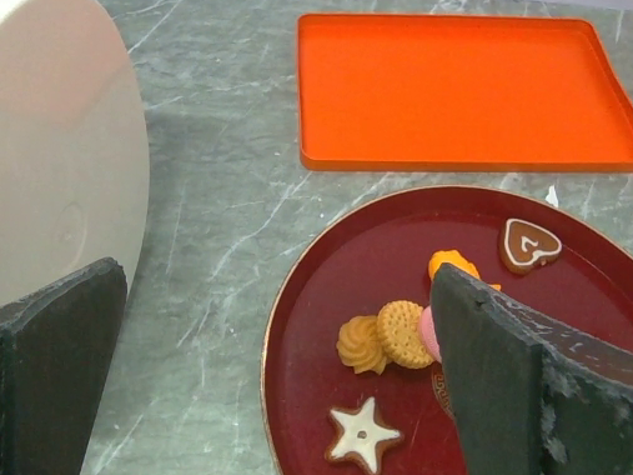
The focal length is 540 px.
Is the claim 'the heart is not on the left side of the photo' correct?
yes
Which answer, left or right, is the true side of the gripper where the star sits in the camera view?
right
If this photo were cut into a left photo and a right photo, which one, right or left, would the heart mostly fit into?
right
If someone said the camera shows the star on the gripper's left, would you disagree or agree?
disagree
